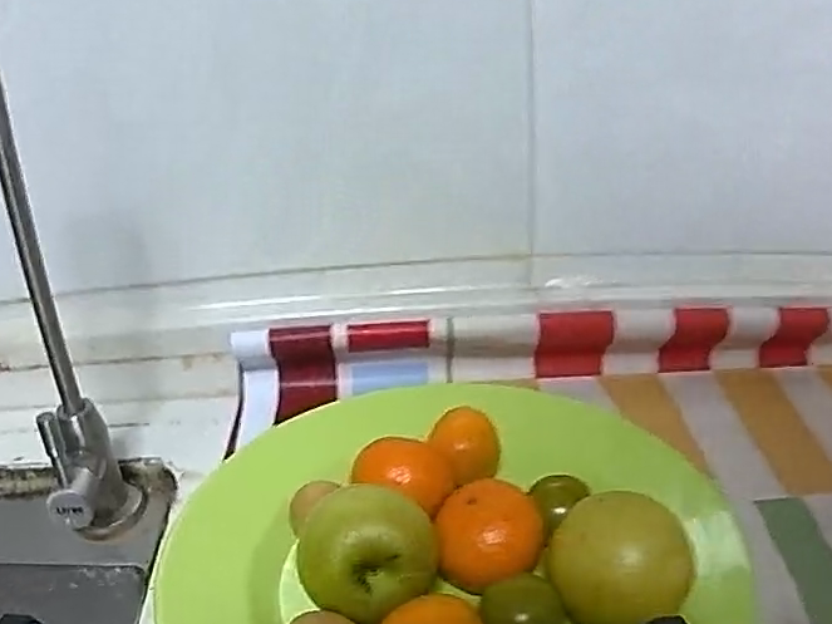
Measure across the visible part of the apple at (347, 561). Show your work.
Real span: about 4.7 cm
Opposite edges: (305, 589), (424, 512)
Span in the image = sqrt((424 - 305)^2 + (589 - 512)^2) = 142 px
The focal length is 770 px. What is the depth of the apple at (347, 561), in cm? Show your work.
Depth = focal length * real span / span in the image = 770 * 4.7 / 142 = 25.5 cm
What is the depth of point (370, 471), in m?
0.290
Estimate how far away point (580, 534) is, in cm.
24.1
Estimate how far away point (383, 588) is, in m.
0.248
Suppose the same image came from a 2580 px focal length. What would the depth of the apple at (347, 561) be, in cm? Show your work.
Depth = focal length * real span / span in the image = 2580 * 4.7 / 142 = 85.4 cm
